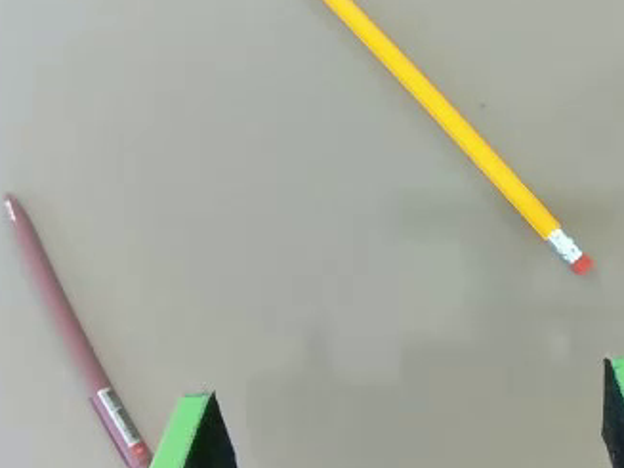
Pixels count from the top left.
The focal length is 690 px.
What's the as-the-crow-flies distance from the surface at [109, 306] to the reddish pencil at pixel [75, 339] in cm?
2.3 cm
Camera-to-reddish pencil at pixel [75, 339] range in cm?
29.1 cm
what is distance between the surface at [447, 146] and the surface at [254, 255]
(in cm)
8.5 cm
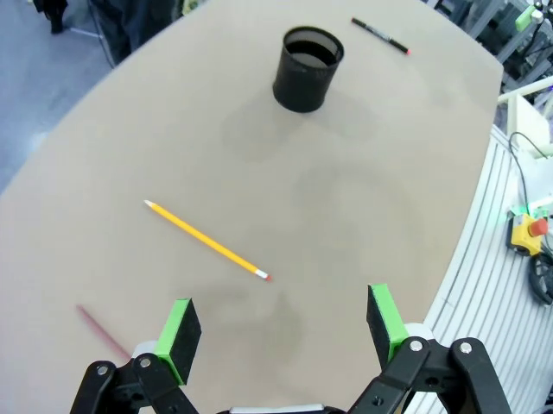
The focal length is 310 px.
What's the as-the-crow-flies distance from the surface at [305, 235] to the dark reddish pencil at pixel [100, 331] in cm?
28.8 cm
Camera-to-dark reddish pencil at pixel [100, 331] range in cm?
32.2 cm
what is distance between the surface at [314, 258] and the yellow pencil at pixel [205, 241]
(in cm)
13.8 cm
